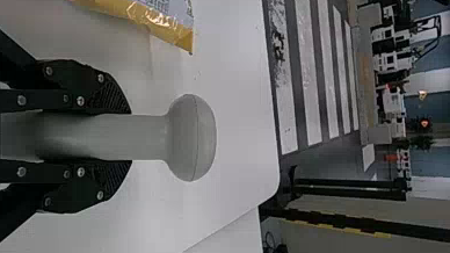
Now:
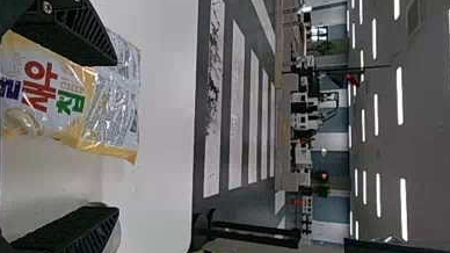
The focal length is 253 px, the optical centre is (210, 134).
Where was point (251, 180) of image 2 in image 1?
[332, 135]
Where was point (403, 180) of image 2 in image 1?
out of view
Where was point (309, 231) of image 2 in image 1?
[408, 188]
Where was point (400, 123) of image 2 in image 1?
out of view
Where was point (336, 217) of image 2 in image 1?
[444, 171]
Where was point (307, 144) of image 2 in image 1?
[399, 88]
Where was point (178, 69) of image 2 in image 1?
out of view
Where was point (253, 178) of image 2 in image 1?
[335, 132]
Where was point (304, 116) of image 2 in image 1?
[391, 55]
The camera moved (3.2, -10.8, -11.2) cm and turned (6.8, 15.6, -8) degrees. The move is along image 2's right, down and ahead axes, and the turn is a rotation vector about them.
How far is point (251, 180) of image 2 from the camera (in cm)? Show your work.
Match in image 1: (332, 135)
Lens distortion: small
Corrected for the turn = (332, 135) rotated by (-6.8, -15.6, 8) degrees = (253, 175)
Disparity in y = 175 - 180 = -5 px, too small to triangulate
Depth ~ 416.5 cm
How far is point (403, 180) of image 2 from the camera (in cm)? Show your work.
Match in image 1: out of view, so can't triangulate
Depth ~ 518.8 cm
